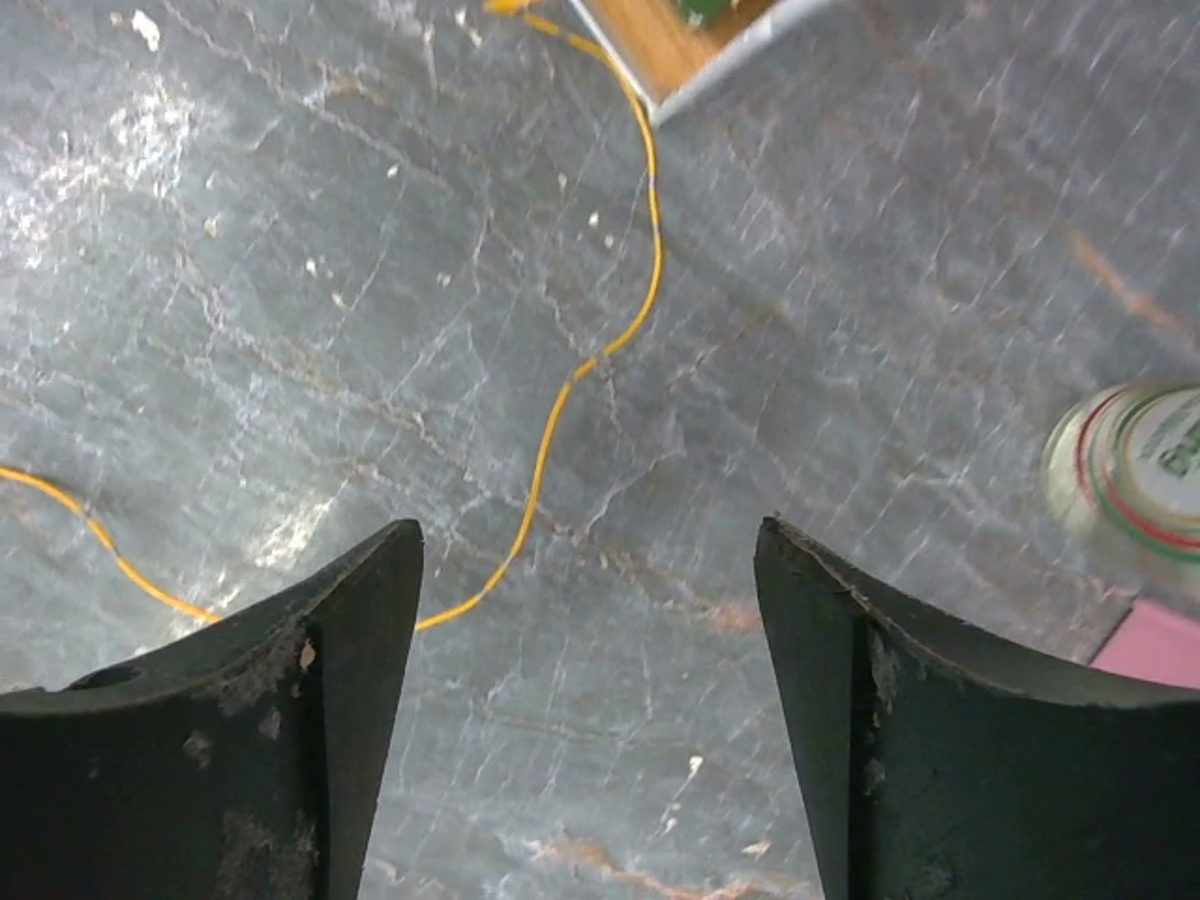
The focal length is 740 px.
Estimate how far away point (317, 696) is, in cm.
9.4
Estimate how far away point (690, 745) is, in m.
0.254
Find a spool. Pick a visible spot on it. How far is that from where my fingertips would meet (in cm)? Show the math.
Where the fingertips would meet: at (585, 541), depth ~ 14.9 cm
Spool: at (1122, 454), depth ~ 22.3 cm
Forward = object depth - fingertip depth = 22.3 - 14.9 = 7.4 cm
Right of the fingertips ~ 16.4 cm
Down from the fingertips ~ -1.7 cm
Total distance = sqrt(forward**2 + right**2 + down**2) = sqrt(7.4**2 + 16.4**2 + (-1.7)**2) = 18.1 cm
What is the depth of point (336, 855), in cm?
10.1
